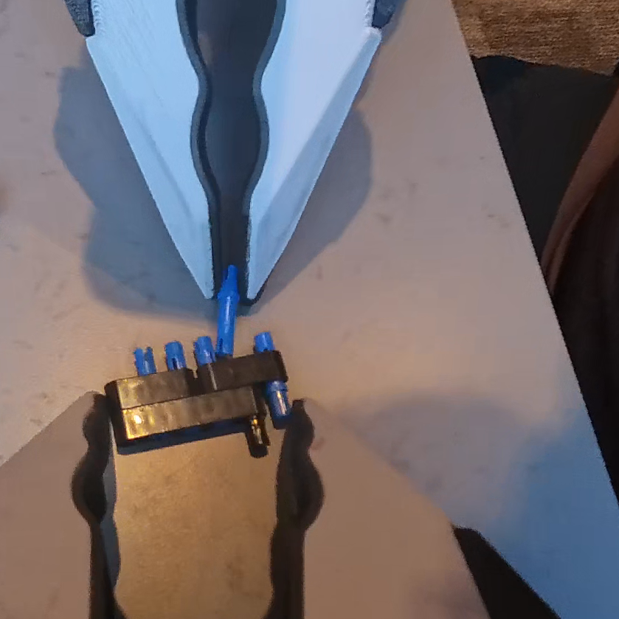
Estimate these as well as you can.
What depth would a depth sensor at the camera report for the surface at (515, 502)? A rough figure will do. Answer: roughly 16 centimeters
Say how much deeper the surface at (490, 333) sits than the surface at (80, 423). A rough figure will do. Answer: roughly 7 centimeters
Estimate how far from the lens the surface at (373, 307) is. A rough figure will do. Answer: roughly 18 centimeters
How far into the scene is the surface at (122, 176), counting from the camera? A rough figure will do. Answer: roughly 18 centimeters
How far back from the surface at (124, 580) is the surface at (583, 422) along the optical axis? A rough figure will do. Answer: roughly 5 centimeters
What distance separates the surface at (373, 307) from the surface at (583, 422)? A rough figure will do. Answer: roughly 7 centimeters
